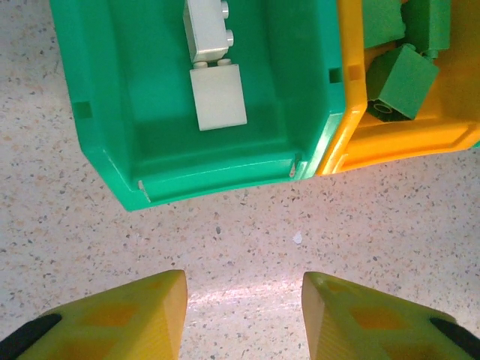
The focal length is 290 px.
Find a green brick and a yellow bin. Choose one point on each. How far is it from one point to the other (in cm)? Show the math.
Green brick: at (400, 75), depth ≈ 18.8 cm
Yellow bin: at (445, 127), depth ≈ 18.9 cm
Gap across the image ≈ 4.5 cm
Depth gap = 18.9 − 18.8 = 0.1 cm
Total distance = √(gap across the image² + depth gap²) = √(4.5² + 0.1²) = 4.5 cm
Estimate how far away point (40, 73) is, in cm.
18.3
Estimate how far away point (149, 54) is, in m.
0.189
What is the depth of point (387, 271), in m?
0.249
